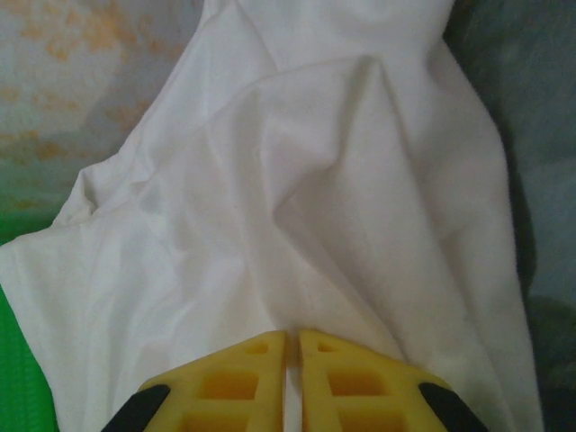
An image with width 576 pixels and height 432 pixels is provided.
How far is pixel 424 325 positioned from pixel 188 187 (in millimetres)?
92

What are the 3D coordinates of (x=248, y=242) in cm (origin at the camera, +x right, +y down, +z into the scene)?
(-1.2, 0.9, 10.2)

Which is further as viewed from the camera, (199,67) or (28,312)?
(28,312)

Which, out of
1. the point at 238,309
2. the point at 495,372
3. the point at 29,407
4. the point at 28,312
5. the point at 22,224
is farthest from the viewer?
the point at 22,224

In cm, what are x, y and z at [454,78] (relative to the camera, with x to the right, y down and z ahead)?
(3.9, -3.2, 8.4)

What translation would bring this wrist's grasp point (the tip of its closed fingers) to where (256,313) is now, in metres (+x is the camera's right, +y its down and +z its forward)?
(-0.012, -0.004, 0.017)

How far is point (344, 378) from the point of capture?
0.071 metres

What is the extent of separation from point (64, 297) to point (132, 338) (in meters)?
0.068

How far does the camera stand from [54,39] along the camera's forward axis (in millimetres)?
155

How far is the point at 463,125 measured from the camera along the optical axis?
0.082 m

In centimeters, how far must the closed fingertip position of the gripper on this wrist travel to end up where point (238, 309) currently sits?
2.7

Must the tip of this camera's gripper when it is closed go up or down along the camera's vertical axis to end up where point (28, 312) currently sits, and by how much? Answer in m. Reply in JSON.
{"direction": "down", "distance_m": 0.022}

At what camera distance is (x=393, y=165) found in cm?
8.4

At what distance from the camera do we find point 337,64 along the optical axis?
0.093 metres

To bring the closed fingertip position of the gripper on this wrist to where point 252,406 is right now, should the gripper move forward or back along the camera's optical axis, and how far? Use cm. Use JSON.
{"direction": "back", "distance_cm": 3.6}

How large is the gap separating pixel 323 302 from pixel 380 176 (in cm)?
3.5

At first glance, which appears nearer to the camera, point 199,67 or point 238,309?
point 238,309

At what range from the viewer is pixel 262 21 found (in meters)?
0.115

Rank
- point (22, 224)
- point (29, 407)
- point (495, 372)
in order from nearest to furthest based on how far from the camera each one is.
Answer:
1. point (495, 372)
2. point (29, 407)
3. point (22, 224)

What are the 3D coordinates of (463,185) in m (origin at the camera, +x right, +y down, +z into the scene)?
(0.040, -0.006, 0.082)

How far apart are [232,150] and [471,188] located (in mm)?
68

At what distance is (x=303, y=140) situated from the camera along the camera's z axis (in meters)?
0.096

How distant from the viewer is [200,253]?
129 mm

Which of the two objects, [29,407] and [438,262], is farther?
[29,407]

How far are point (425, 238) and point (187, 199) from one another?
0.086 m

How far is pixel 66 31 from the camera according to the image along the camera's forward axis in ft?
0.500
